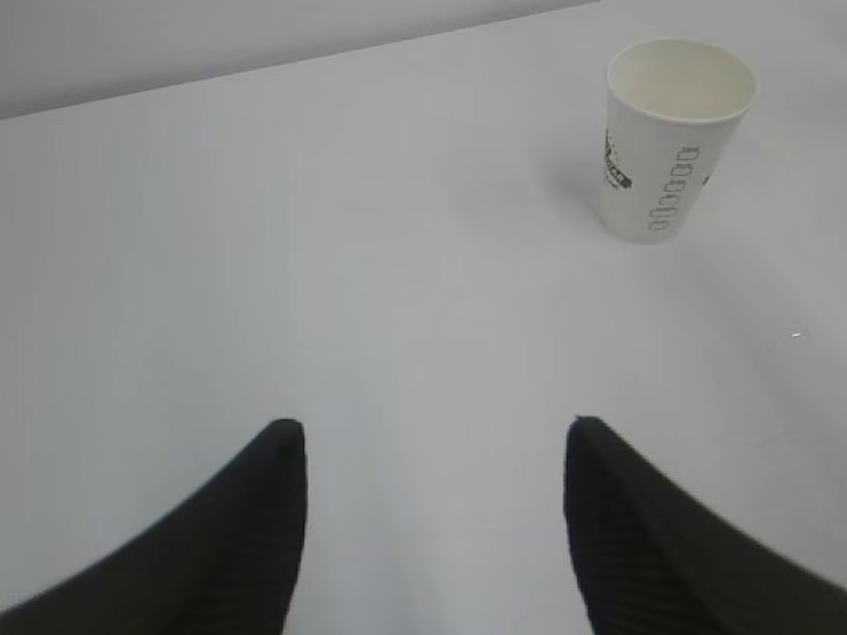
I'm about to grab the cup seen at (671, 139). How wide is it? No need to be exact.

77 millimeters.

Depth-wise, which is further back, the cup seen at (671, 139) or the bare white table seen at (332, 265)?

The bare white table.

